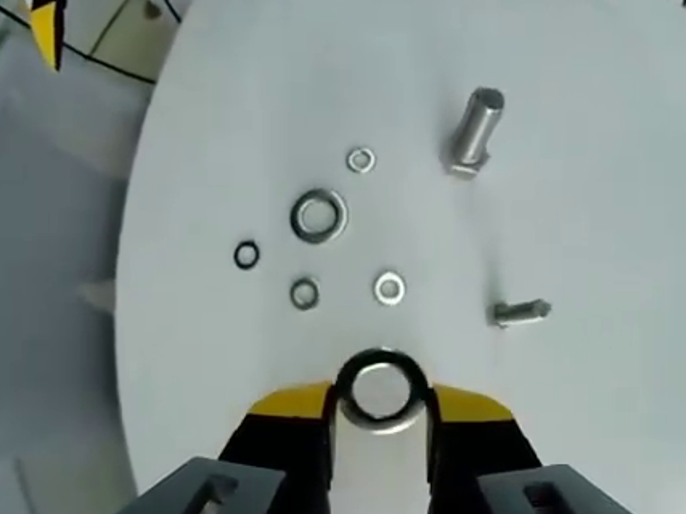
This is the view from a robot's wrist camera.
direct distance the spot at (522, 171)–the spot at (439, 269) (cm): 9
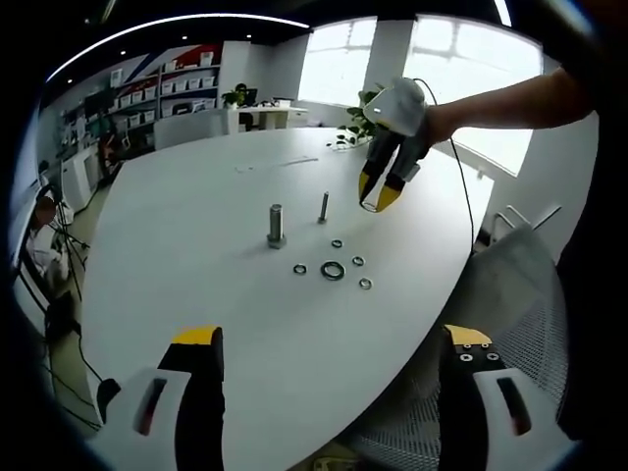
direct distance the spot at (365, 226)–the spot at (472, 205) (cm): 57
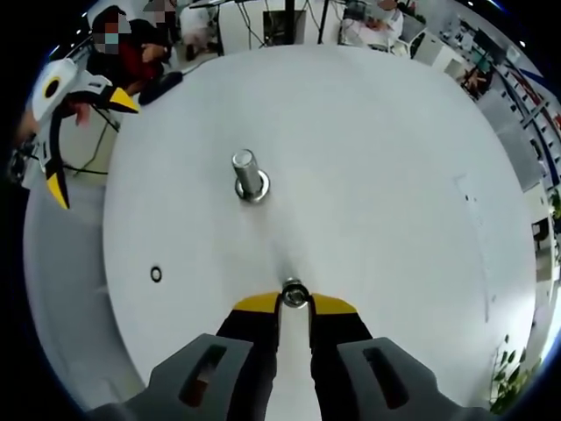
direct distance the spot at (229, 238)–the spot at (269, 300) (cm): 11
